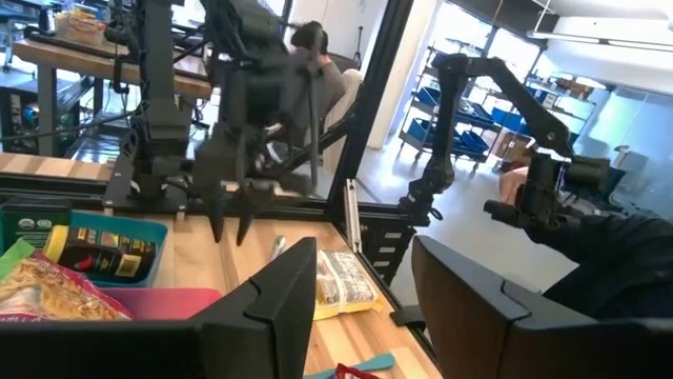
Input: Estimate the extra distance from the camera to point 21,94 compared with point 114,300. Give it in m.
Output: 1.58 m
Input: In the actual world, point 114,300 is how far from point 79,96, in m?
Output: 2.46 m
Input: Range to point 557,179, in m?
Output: 0.53 m
